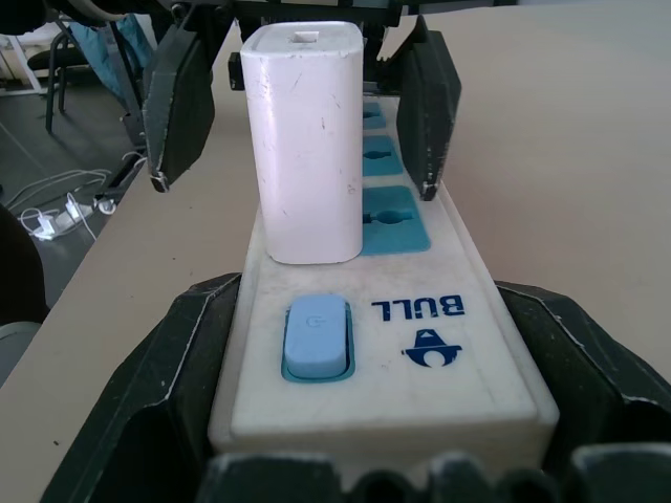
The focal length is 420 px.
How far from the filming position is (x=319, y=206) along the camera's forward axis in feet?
0.290

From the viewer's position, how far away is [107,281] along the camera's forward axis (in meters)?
0.165

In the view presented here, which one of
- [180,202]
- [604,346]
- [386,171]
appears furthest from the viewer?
[180,202]

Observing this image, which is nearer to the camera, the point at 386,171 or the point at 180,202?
the point at 386,171

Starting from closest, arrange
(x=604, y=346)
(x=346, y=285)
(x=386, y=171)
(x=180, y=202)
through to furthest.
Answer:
(x=604, y=346)
(x=346, y=285)
(x=386, y=171)
(x=180, y=202)

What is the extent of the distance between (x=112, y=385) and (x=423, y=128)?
9.3 centimetres

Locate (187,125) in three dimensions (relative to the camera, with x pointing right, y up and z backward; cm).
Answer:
(-4.1, 3.6, -11.7)

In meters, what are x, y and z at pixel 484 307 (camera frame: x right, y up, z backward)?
(0.030, -0.011, -0.081)

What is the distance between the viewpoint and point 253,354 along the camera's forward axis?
0.076 meters

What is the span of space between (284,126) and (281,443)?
0.058 m

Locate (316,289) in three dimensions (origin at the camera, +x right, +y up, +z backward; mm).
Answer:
(-3, -8, -89)

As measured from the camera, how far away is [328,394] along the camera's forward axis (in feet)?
0.225

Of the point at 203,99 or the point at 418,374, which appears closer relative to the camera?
the point at 418,374

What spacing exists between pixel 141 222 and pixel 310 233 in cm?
13.8

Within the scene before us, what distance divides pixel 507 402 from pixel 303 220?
5.2cm

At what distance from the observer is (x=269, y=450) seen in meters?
0.064

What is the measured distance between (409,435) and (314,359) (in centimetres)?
1.9

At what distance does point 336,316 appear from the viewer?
0.253ft

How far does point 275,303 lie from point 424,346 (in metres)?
0.032

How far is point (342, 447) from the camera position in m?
0.066

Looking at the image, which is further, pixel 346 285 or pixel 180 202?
pixel 180 202

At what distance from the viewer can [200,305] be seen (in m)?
0.078

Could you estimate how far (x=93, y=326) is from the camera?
0.146 m
